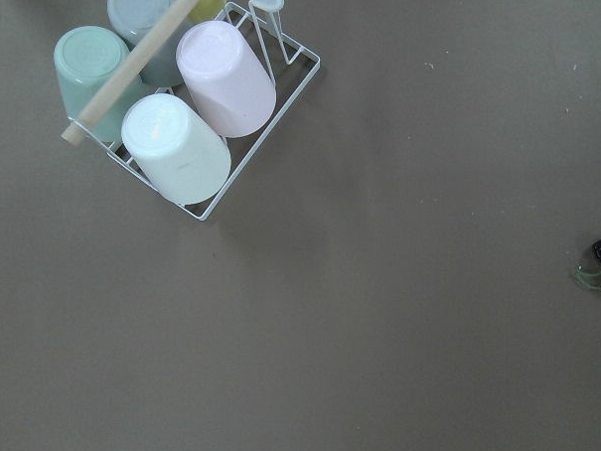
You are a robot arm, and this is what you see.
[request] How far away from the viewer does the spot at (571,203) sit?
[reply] 49.5 cm.
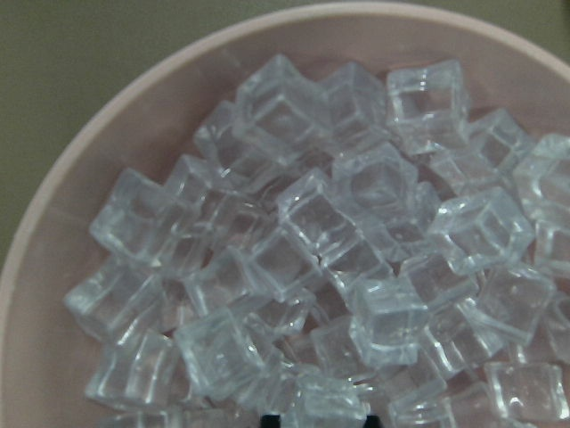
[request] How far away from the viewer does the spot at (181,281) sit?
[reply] 14.9 cm.
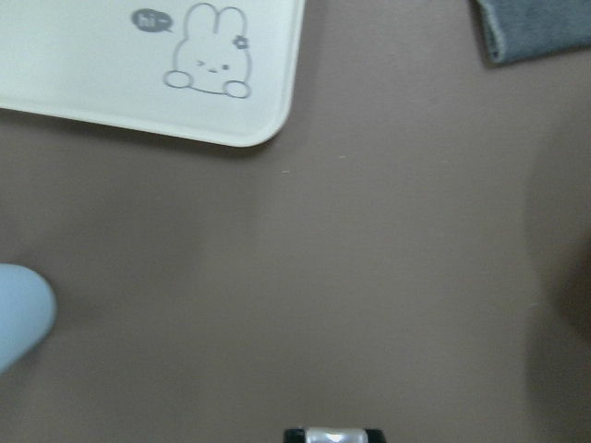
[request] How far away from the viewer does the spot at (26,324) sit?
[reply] 25.1 cm.
